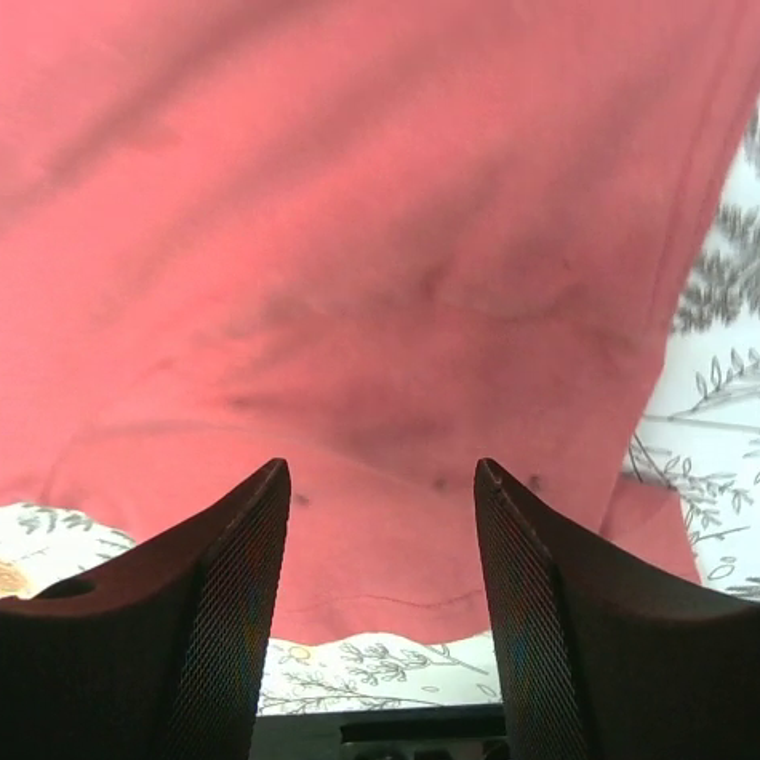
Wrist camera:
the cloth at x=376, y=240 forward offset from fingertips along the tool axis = 5.2 centimeters
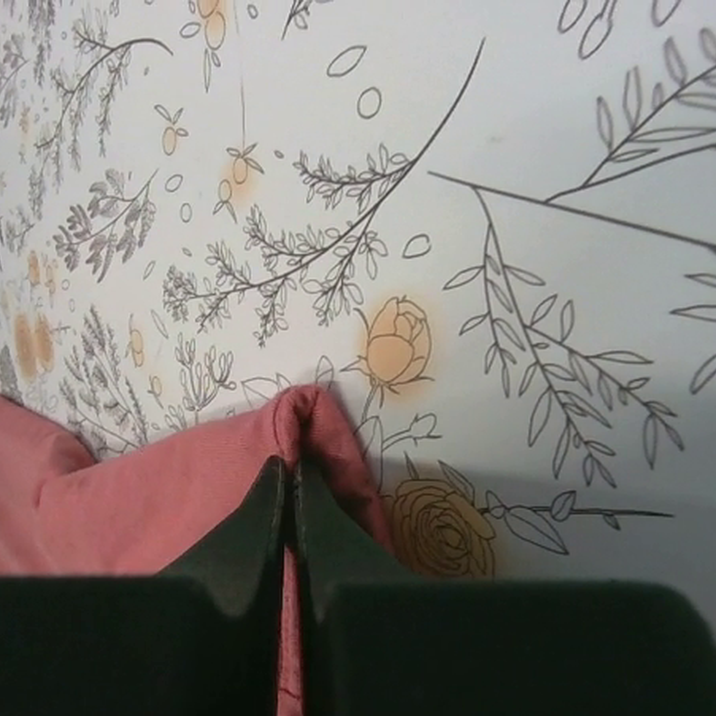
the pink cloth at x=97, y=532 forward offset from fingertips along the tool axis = 4.3 centimeters
